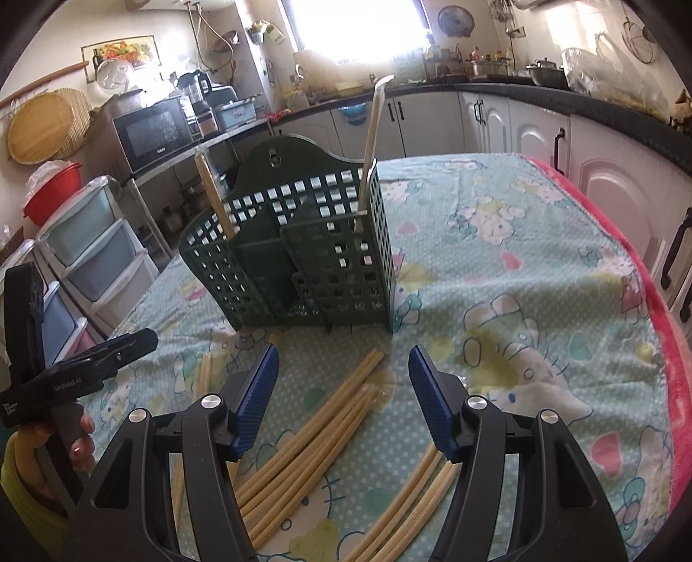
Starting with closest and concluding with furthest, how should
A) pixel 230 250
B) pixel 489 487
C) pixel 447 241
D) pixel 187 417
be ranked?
pixel 489 487
pixel 187 417
pixel 230 250
pixel 447 241

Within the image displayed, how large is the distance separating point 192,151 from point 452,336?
1241mm

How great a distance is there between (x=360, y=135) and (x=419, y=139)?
0.378m

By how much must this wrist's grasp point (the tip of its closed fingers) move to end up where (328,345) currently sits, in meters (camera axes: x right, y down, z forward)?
(-0.014, 0.016, 0.096)

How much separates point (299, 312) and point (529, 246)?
25.8 centimetres

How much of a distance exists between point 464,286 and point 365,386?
0.399 ft

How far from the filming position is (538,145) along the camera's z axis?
0.508 m

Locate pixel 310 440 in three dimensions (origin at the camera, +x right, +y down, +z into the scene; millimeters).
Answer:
(-23, 108, 160)

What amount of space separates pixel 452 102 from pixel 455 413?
1756 millimetres

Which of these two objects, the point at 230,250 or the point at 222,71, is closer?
the point at 230,250

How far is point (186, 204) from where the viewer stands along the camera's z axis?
3.676 feet

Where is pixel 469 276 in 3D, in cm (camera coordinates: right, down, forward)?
(12.2, -0.8, 23.9)

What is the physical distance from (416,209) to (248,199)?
233 mm

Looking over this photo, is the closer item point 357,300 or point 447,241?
point 357,300

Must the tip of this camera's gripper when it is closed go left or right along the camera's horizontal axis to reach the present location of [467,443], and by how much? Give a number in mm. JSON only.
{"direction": "right", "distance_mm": 34}

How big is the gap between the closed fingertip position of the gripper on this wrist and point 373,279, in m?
0.079

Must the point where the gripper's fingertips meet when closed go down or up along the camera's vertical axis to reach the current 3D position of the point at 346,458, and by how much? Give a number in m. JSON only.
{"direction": "down", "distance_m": 0.077}

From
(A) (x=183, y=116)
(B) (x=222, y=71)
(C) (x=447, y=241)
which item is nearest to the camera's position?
(C) (x=447, y=241)

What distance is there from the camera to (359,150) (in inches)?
62.84

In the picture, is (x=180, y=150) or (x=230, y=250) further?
(x=180, y=150)

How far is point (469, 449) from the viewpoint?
0.059 meters

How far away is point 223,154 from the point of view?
1.622 metres

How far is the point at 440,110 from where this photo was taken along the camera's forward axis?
129.7cm

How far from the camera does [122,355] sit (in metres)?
0.133

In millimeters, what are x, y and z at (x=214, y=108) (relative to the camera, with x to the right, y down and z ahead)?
(-724, -985, 1113)

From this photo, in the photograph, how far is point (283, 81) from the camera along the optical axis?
1710mm

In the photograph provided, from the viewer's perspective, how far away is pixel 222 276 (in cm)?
22.6
